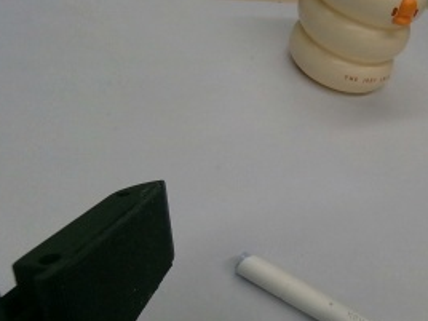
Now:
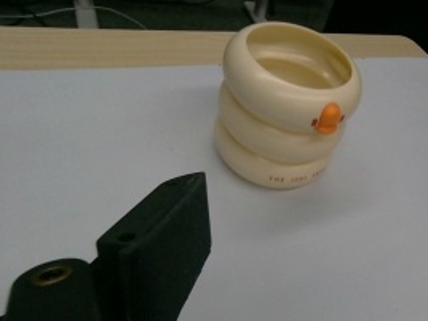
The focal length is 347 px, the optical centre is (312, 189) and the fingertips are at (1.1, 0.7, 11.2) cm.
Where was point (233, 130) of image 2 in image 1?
[312, 30]
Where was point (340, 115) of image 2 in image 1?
[415, 9]
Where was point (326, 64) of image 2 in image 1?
out of view
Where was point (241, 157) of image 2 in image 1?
[318, 59]
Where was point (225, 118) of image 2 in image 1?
[304, 20]
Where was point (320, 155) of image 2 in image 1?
[390, 58]
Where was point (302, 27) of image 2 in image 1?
out of view
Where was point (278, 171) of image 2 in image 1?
[353, 71]
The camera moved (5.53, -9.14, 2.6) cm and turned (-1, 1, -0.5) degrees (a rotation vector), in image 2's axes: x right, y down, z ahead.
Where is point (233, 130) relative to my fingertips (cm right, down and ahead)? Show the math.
Match in image 1: (312, 30)
Lens distortion: small
Corrected for the turn = (312, 30) rotated by (1, -1, 0.5) degrees = (307, 23)
Shift in y = 23 - 130 = -107 px
Pixels from centre = 23 - 189 = -166 px
Depth = (focal length * move down - pixels from centre * move ahead) / shift = (347 * (-9.14) - (-166) * 2.6) / (-107) = (-3171.58 - (-431.6)) / (-107) = -2739.98 / (-107) = 25.6 cm
Right of the camera = (x - centre x) * depth / focal length = (233 - 312) * 25.6 / 347 = -5.8 cm
Down from the camera = (y - centre y) * depth / focal length = (130 - 189) * 25.6 / 347 = -4.4 cm
From the fingertips = (right, down, depth) - fingertips = (-5.8, -4.4, 25.6) - (1.1, 0.7, 11.2) = (-6.9, -5.1, 14.4) cm
Between the fingers? no
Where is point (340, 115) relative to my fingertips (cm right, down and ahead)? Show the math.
Match in image 1: (415, 9)
Lens distortion: small
Corrected for the turn = (415, 9) rotated by (1, -1, 0.5) degrees = (411, 3)
Shift in y = 3 - 115 = -112 px
Pixels from centre = 3 - 189 = -186 px
Depth = (focal length * move down - pixels from centre * move ahead) / shift = (347 * (-9.14) - (-186) * 2.6) / (-112) = (-3171.58 - (-483.6)) / (-112) = -2687.98 / (-112) = 24.0 cm
Right of the camera = (x - centre x) * depth / focal length = (340 - 312) * 24.0 / 347 = 1.9 cm
Down from the camera = (y - centre y) * depth / focal length = (115 - 189) * 24.0 / 347 = -5.1 cm
From the fingertips = (right, down, depth) - fingertips = (1.9, -5.1, 24.0) - (1.1, 0.7, 11.2) = (0.8, -5.8, 12.8) cm
Between the fingers? no
